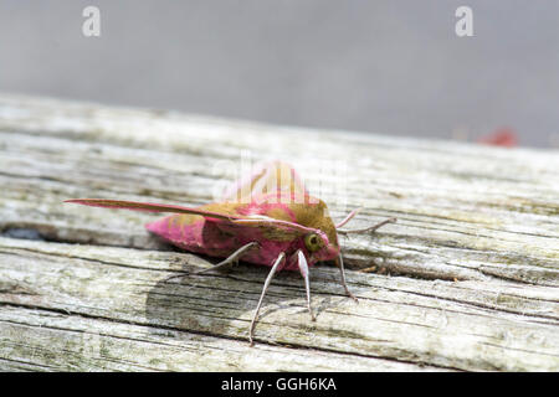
The 3D distance between the spot at pixel x=537, y=261 and the moth at x=254, y=228 comes to 3.5cm.
Looking through the camera, the moth at x=254, y=228 is about 9.0cm away.
The spot at pixel x=524, y=282 is at a depth of 8.9cm.
Between the spot at pixel x=292, y=274 and the spot at pixel x=363, y=241, the distance is 1.1cm.
The spot at pixel x=363, y=241 appears at a camera distance of 9.8cm.
From the lens, the spot at pixel x=537, y=261 is about 9.1cm away.
